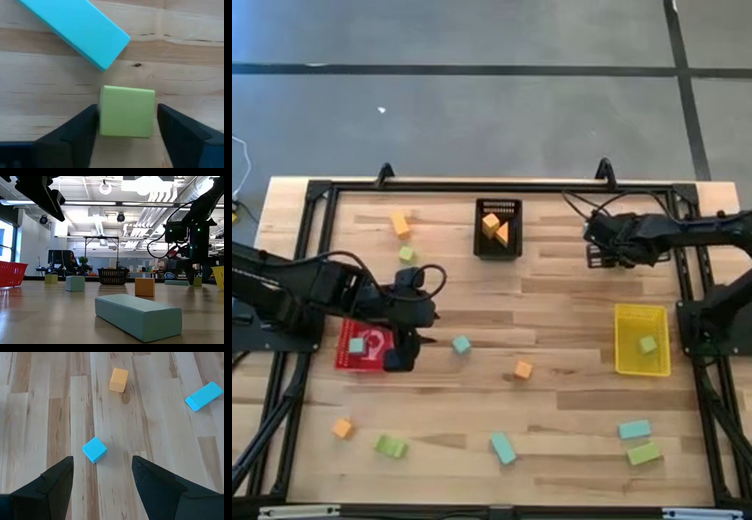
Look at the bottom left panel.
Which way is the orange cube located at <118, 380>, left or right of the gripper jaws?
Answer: Right, no doubt.
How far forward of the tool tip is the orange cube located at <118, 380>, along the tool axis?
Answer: About 197 millimetres along the axis.
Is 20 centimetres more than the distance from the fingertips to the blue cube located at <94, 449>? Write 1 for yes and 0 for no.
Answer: 1
